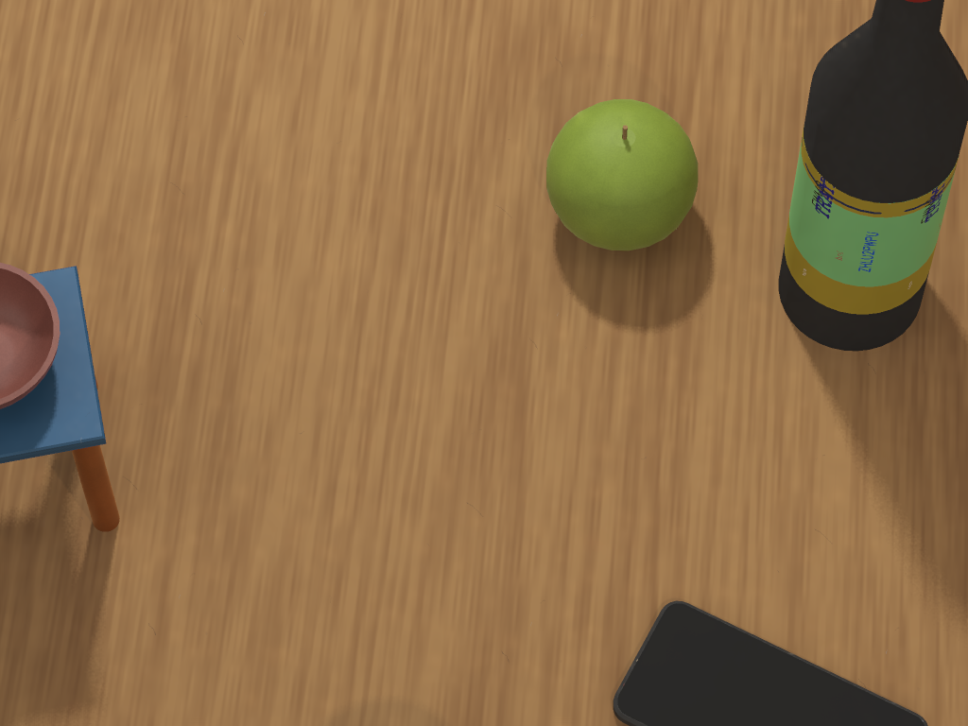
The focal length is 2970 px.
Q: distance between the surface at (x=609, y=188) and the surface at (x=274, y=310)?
0.19 m
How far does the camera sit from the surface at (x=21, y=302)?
1.43 m
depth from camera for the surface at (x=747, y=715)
1.45 m
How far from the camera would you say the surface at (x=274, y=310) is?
1.56 m
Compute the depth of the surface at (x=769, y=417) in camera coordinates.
1.53 m
